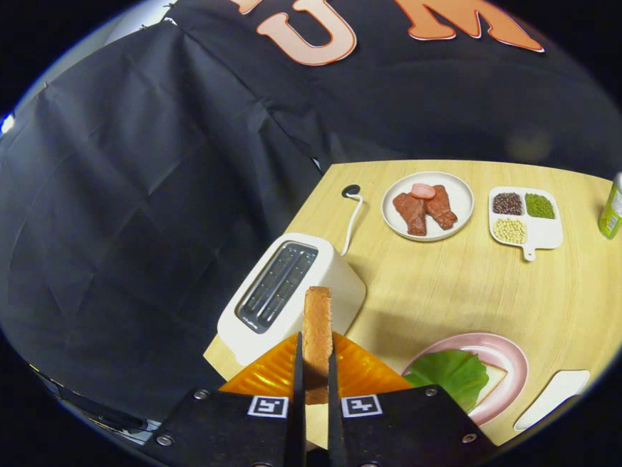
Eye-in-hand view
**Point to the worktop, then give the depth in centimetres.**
<460, 287>, 31.7 centimeters

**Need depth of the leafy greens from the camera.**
21.3 centimeters.

